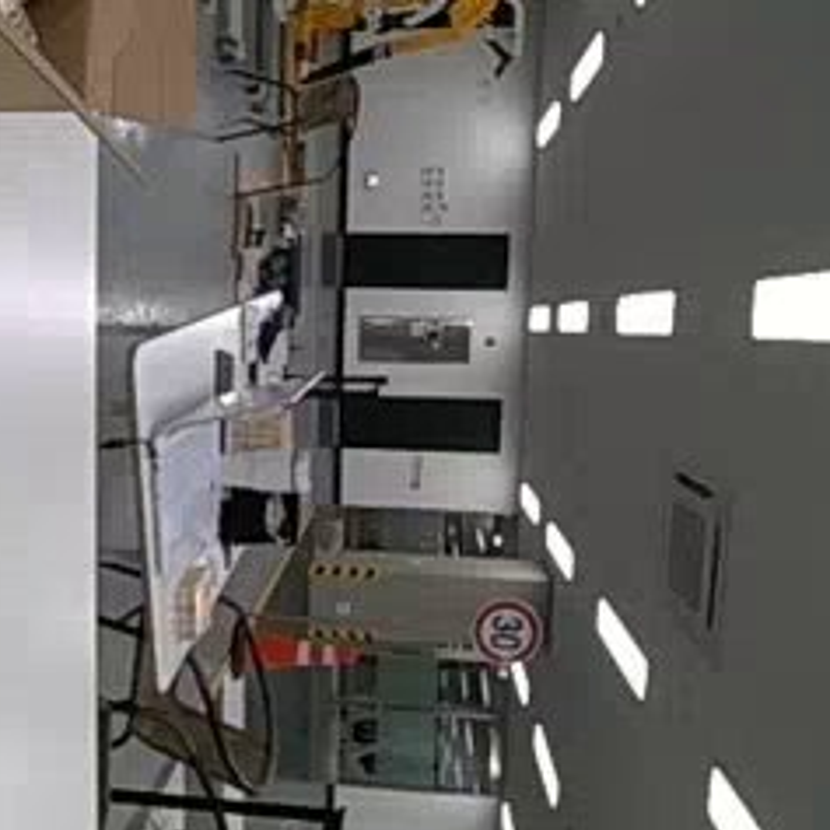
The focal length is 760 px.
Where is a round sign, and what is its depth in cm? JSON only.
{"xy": [506, 628], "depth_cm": 501.4}
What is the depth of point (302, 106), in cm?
429.3
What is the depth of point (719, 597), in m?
3.900
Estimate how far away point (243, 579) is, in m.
5.915
